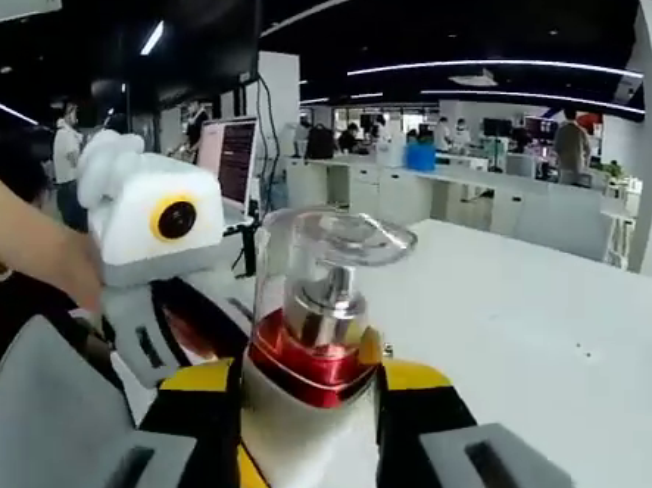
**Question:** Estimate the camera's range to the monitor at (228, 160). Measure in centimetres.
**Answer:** 73.2

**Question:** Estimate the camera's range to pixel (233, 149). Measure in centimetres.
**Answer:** 71.6

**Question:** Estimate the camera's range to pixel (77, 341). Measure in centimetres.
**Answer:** 61.4

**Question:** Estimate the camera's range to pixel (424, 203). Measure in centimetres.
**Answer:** 282.2

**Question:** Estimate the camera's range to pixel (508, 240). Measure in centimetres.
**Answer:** 96.7

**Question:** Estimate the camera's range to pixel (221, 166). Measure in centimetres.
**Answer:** 76.3

